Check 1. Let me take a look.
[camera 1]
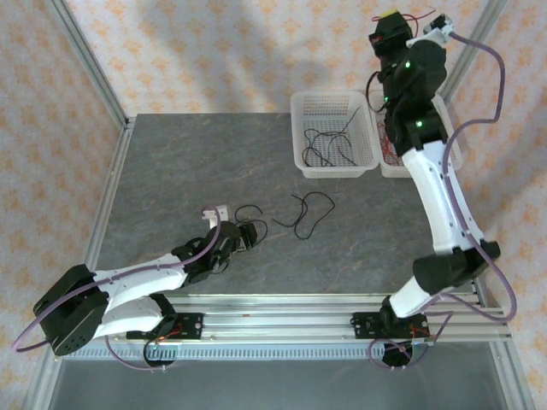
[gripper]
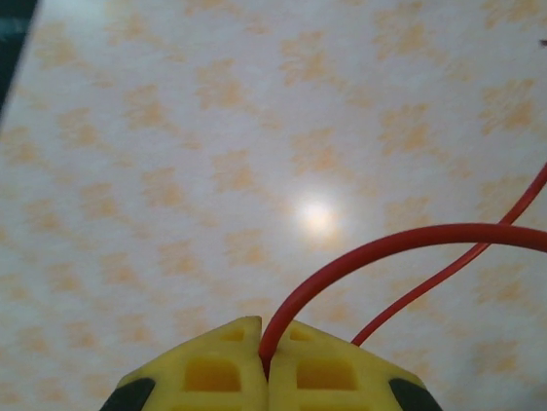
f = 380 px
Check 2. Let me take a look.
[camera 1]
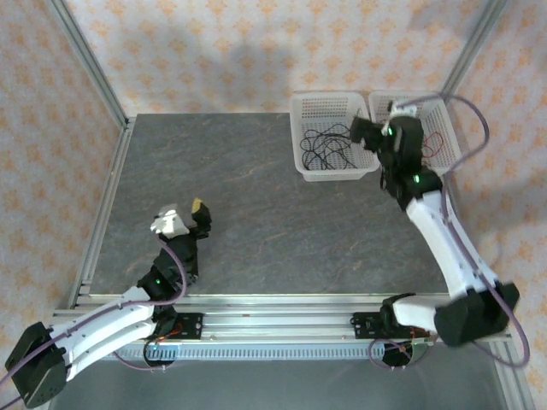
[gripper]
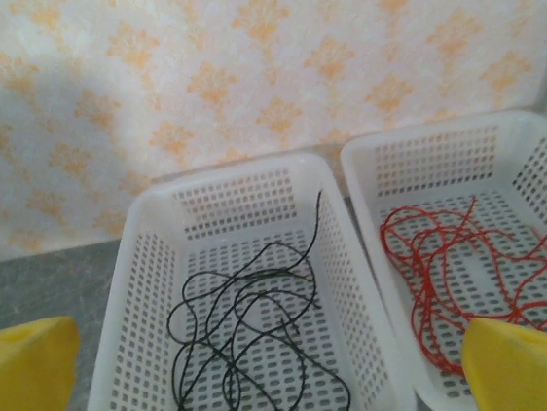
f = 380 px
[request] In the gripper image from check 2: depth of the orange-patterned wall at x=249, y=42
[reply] 41.5 centimeters
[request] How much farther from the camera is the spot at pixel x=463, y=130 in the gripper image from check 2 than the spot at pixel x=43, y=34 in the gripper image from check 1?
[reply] 7.9 centimeters
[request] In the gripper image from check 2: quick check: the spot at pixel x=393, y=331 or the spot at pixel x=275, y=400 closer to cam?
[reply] The spot at pixel x=393, y=331
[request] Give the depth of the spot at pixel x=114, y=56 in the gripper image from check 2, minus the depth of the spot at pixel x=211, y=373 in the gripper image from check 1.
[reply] 34.0 centimeters
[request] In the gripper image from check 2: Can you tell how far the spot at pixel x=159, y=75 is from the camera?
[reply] 43.3 centimeters
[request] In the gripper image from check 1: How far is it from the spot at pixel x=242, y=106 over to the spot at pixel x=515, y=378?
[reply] 43.5 centimeters
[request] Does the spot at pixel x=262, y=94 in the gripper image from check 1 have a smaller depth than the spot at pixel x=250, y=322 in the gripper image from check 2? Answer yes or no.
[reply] Yes
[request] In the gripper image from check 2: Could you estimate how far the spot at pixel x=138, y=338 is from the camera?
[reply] 39.9 centimeters
